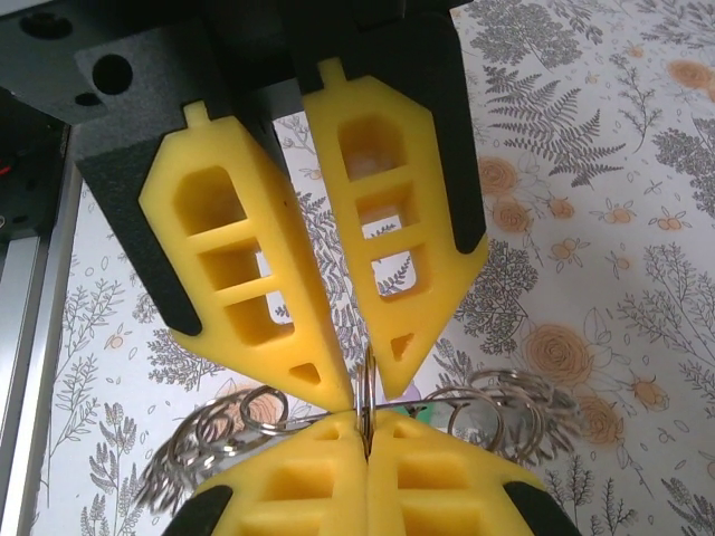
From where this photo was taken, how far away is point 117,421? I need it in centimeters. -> about 25.4 cm
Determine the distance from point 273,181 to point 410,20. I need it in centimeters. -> about 3.8 cm
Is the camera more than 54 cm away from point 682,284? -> nope
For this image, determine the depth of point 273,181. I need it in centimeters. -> about 8.6 cm
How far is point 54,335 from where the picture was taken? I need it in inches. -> about 11.1 in
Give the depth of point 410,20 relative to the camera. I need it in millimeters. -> about 65 mm
